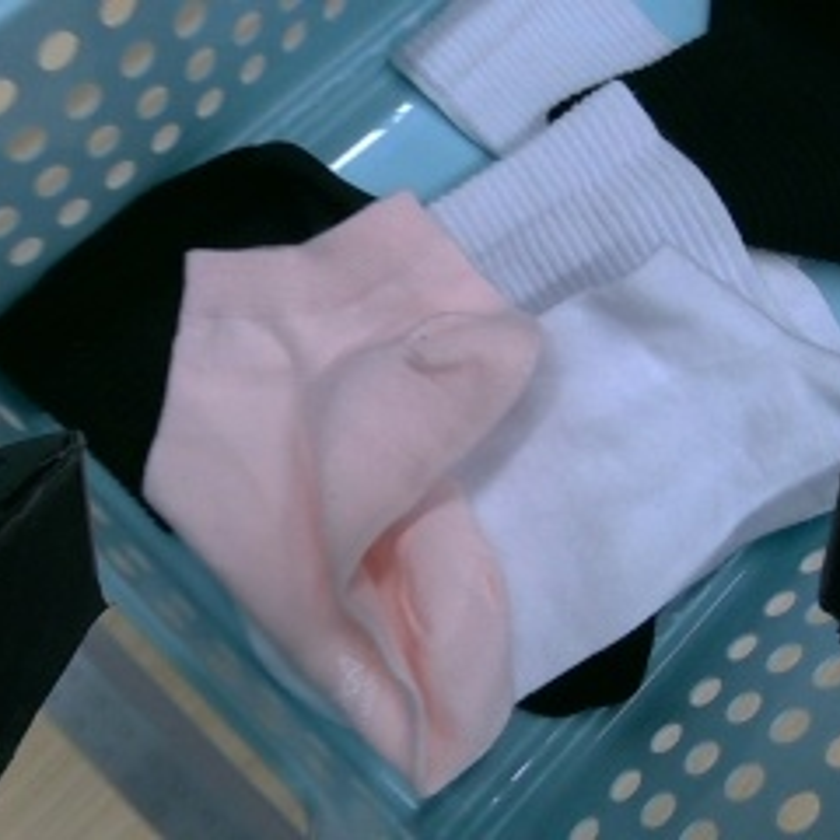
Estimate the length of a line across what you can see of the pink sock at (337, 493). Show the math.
Real span ≈ 11.3 cm
Edge pixels: (324, 687), (358, 216)
Span in pixels = √((358 − 324)² + (687 − 216)²) = 472 px
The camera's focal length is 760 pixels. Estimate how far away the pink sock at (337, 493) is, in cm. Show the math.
Depth = focal length × real span / span in pixels = 760 × 11.3 / 472 = 18.2 cm
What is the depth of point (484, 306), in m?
0.19
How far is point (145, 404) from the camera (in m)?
0.20
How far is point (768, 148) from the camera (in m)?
0.21
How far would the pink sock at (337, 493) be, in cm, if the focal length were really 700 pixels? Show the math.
Depth = focal length × real span / span in pixels = 700 × 11.3 / 472 = 16.8 cm
